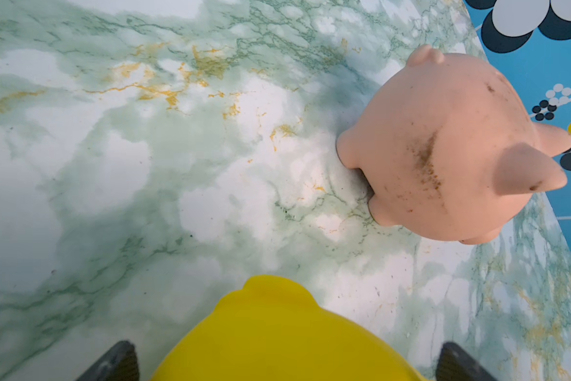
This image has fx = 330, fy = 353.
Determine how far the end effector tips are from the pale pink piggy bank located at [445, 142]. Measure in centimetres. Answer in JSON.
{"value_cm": 13.9}
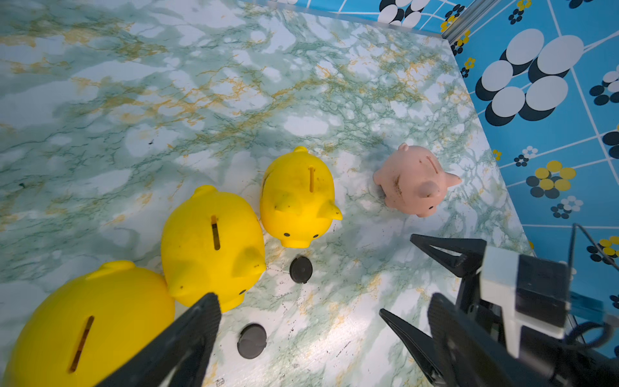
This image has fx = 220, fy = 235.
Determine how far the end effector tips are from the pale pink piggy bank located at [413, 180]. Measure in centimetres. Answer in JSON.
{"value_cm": 29.6}
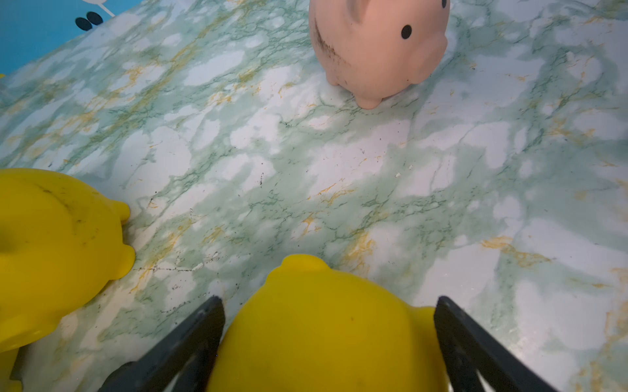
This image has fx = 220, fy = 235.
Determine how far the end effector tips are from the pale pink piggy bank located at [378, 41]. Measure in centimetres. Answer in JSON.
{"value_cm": 15.8}
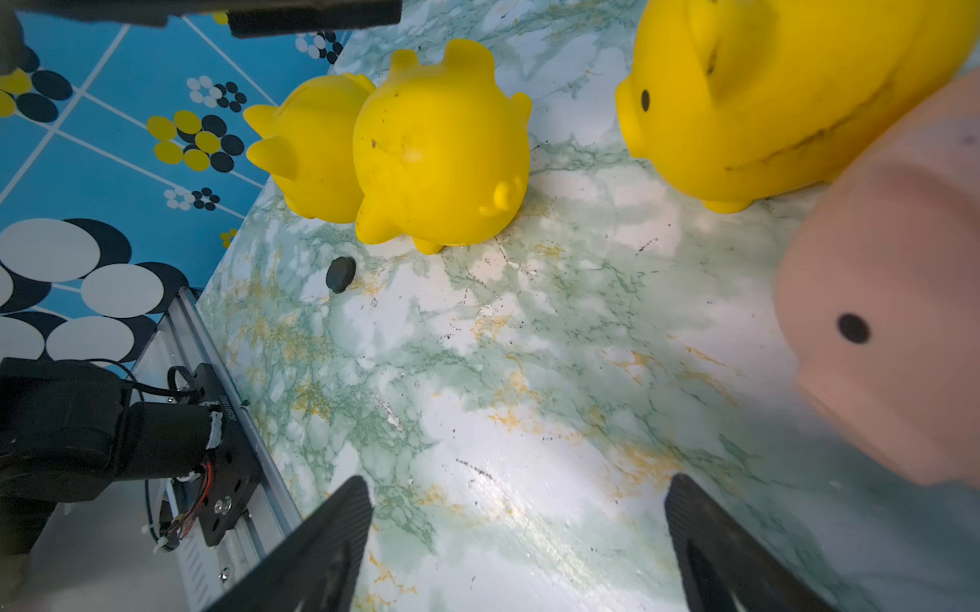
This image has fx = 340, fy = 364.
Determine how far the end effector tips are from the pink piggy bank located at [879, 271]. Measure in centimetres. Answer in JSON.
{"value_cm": 10.6}
